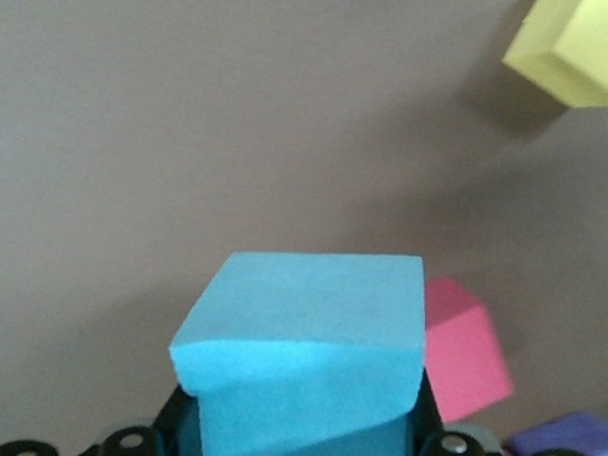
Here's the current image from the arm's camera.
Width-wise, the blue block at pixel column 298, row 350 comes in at 6.3 centimeters.
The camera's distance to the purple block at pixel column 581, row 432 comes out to 37.3 centimeters.
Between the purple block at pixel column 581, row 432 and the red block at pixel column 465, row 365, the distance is 12.5 centimeters.
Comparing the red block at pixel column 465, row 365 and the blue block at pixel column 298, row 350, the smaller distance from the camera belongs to the blue block.
